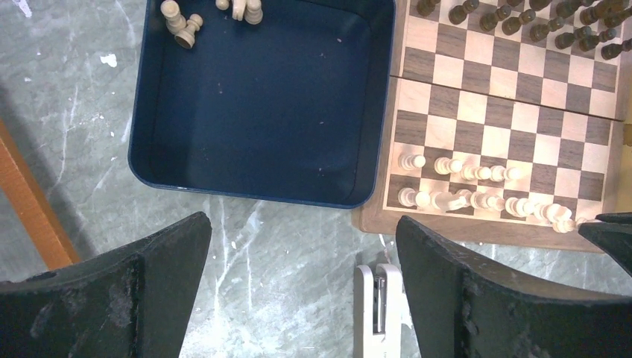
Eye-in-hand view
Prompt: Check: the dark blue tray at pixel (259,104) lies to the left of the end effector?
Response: yes

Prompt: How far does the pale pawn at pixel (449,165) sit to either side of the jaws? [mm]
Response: 123 millimetres to the right

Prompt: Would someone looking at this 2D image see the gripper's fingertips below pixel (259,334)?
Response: no

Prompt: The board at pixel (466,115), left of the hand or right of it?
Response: right

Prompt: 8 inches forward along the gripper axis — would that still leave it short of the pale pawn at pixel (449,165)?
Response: no

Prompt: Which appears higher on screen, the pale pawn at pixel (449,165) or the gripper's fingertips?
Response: the pale pawn at pixel (449,165)

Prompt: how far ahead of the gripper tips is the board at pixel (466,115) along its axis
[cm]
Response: approx. 16.4 centimetres

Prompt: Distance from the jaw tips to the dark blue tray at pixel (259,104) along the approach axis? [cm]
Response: approx. 15.7 centimetres

